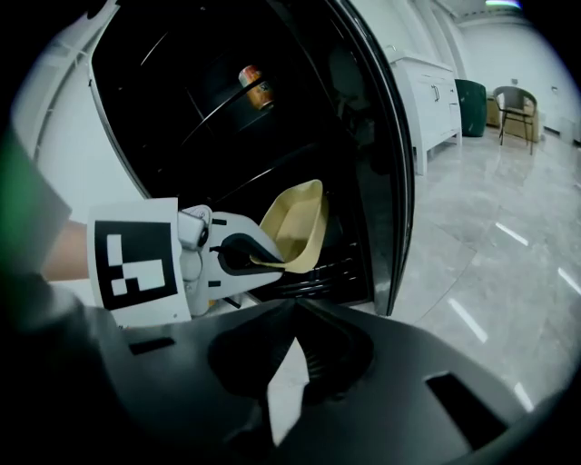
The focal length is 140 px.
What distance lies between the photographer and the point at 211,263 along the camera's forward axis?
0.410 ft

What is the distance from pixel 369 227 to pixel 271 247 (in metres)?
0.125

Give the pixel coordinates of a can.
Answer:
(257, 90)

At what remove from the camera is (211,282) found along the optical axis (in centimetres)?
12.2

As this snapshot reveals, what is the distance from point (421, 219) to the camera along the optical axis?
49.9 cm

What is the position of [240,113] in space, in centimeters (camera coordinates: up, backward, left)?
(34.3, -31.6, 16.1)

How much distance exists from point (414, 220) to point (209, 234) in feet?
2.461

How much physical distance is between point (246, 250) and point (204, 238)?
0.065 metres

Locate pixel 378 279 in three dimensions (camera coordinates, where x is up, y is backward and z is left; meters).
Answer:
(-0.090, -0.221, -0.153)

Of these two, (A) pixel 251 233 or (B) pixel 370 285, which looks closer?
(A) pixel 251 233

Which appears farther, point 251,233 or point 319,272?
point 319,272

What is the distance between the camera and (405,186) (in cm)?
10.2

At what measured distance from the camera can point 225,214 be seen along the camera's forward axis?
0.138 metres

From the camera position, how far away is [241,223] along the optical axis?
5.95 inches

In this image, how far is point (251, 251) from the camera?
173 millimetres

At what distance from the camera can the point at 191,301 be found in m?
0.102

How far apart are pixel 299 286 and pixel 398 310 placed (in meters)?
0.330

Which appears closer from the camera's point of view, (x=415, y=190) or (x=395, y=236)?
(x=395, y=236)

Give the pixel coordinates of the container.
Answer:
(295, 228)
